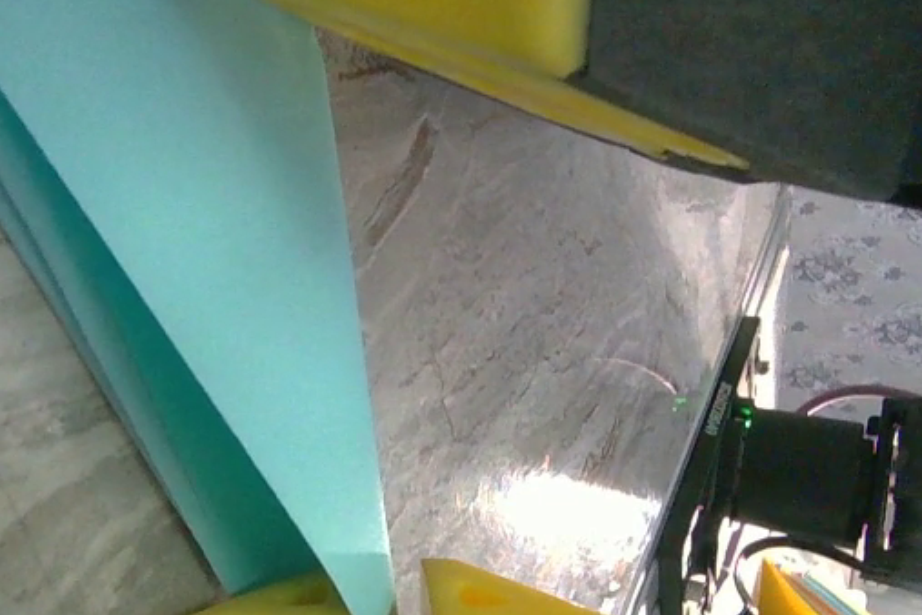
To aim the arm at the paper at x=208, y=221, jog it 19 mm left and 50 mm up.
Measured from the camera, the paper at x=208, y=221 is 73 mm away.
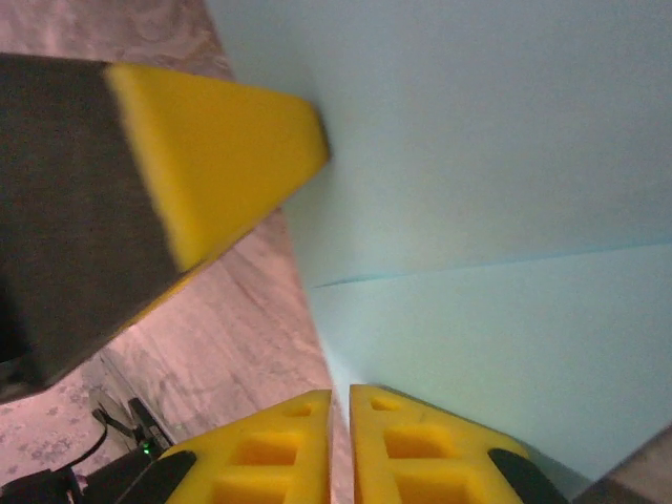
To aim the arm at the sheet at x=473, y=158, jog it 21 mm right and 58 mm up.
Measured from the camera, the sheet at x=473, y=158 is 65 mm away.
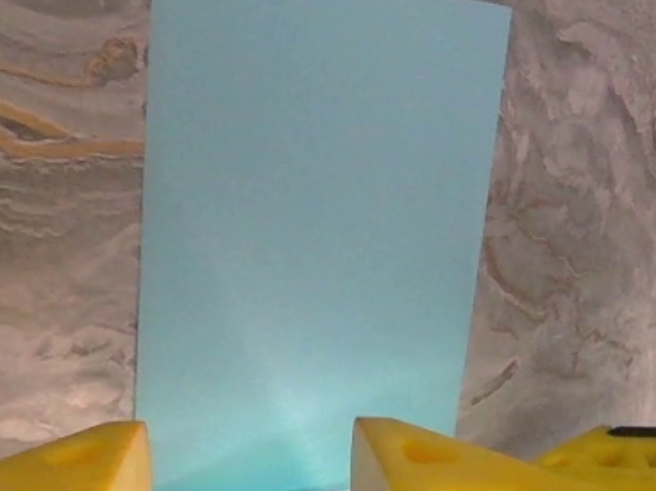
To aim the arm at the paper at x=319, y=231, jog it 15 mm right and 1 mm up.
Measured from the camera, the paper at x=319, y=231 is 148 mm away.
